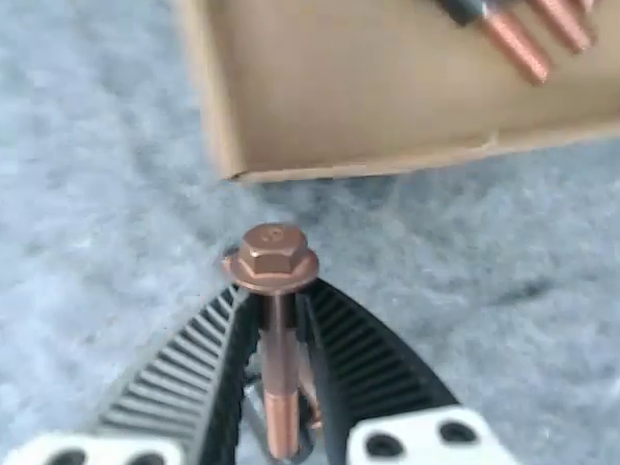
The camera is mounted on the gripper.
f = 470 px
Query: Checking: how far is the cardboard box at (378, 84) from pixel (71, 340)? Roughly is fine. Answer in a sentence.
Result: Between the cardboard box at (378, 84) and pixel (71, 340), the distance is 14 centimetres.
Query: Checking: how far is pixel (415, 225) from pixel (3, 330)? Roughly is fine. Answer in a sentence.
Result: Between pixel (415, 225) and pixel (3, 330), the distance is 15 centimetres.
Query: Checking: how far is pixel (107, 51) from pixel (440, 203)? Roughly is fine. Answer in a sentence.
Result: Between pixel (107, 51) and pixel (440, 203), the distance is 12 centimetres.
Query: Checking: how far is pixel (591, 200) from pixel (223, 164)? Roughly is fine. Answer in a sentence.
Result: Between pixel (591, 200) and pixel (223, 164), the distance is 12 centimetres.
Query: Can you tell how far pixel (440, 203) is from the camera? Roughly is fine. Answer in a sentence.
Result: Looking through the camera, pixel (440, 203) is about 16 centimetres away.
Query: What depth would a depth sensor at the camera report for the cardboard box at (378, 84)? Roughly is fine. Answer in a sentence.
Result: In camera coordinates, the cardboard box at (378, 84) has a depth of 16 centimetres.
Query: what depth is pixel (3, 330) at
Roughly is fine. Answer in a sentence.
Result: From where the picture was taken, pixel (3, 330) is about 17 centimetres away.
